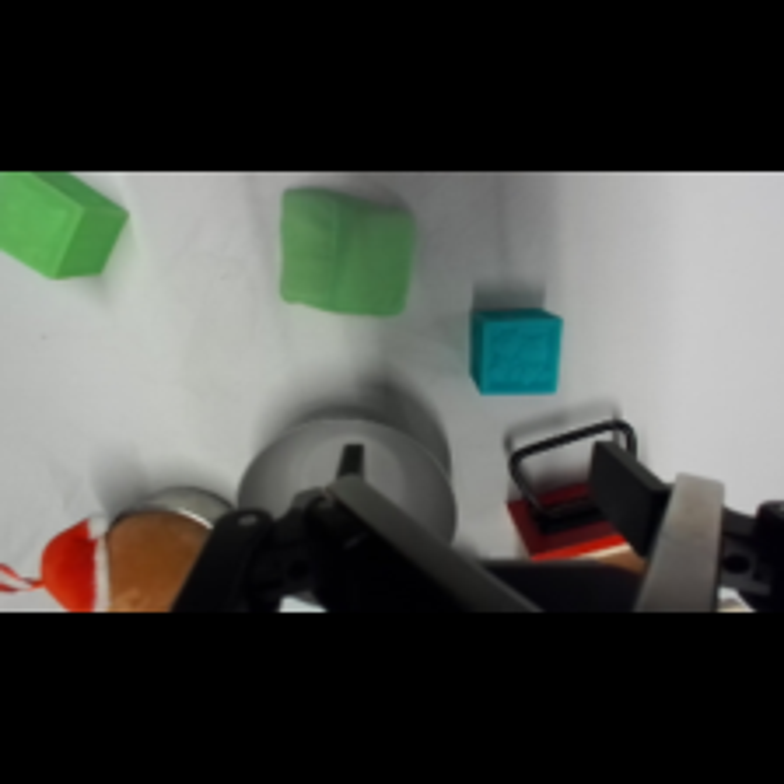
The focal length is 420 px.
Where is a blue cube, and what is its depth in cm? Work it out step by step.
Pixel: (516, 351)
Opposite edges: (474, 351), (558, 351)
Size in pixels = 558 - 474 = 84 px
Actual size ≈ 5.9 cm
Distance = focal length × actual size / size in pixels = 420 × 5.9 / 84 = 29.5 cm
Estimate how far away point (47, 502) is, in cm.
39.3
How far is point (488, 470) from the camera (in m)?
0.381
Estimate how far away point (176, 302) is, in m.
0.337
